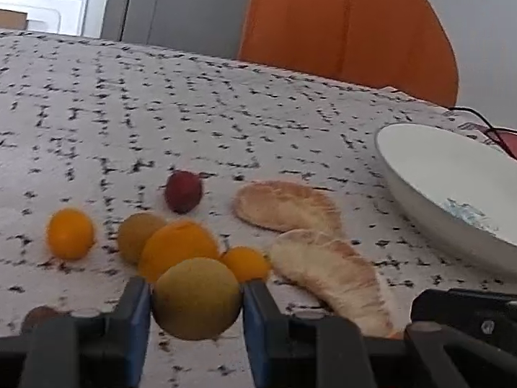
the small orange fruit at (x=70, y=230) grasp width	2.3 cm
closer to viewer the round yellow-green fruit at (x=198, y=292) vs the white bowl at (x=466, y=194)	The round yellow-green fruit
